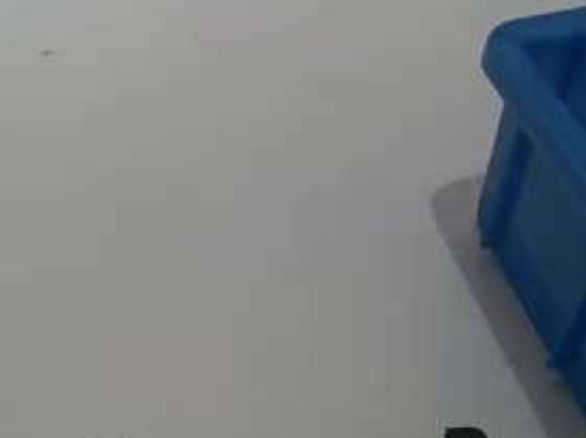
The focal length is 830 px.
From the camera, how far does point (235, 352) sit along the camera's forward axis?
0.789ft

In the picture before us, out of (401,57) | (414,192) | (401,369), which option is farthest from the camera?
(401,57)

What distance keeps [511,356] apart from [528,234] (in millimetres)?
36

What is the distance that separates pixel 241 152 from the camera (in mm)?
292

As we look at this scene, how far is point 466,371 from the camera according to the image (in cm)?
24.1

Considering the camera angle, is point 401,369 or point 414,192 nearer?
point 401,369

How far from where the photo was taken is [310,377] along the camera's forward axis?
0.776 feet

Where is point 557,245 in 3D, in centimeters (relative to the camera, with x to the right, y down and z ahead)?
(6.8, 0.7, 22.0)

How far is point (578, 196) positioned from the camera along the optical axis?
19.0 centimetres

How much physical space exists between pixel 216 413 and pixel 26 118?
5.32 inches

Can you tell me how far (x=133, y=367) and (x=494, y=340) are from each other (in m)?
0.105

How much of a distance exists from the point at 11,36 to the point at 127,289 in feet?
0.448

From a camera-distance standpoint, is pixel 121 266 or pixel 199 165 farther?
pixel 199 165

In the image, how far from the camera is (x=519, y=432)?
230mm

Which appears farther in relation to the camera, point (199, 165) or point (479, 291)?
point (199, 165)

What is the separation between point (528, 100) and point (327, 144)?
104 mm

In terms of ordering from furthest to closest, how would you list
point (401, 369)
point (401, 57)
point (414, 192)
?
point (401, 57) > point (414, 192) > point (401, 369)

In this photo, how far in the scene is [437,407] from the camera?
0.233m

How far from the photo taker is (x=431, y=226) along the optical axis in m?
0.276

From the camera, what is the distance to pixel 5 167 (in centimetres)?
27.9

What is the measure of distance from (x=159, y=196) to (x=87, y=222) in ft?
0.083

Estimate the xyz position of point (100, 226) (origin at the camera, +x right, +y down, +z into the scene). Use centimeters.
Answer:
(-6.3, 0.2, 26.6)

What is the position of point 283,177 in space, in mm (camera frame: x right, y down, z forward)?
(-4, -14, 285)
